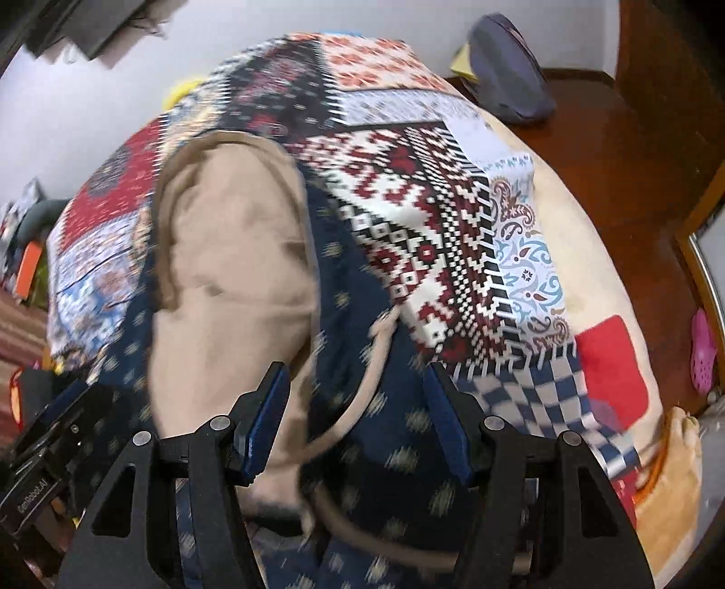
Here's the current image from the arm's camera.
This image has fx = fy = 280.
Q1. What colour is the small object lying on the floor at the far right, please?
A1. Pink

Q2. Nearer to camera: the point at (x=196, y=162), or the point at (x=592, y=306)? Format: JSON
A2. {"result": "point at (x=592, y=306)"}

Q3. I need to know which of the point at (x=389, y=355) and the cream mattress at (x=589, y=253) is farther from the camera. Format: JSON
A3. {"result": "cream mattress at (x=589, y=253)"}

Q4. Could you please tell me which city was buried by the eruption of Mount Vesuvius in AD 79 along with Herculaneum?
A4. Pompeii was buried along with Herculaneum.

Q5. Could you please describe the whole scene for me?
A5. A colourful patchwork cover is spread over a cream padded surface, with a beige and navy patterned fabric item with long straps lying on it. Black gripper fingers reach in from the bottom of the view. A dark reddish-brown floor is visible on the right, and there is some blurry clutter on the left.

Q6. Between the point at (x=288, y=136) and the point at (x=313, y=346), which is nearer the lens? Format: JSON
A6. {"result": "point at (x=313, y=346)"}

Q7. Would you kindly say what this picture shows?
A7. It shows a black gripper above a strapped fabric item resting on a colourful patchwork cover in a room.

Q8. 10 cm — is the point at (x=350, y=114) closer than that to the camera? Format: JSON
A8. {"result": false}

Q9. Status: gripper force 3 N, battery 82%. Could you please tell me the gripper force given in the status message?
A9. The gripper force is 3 N.

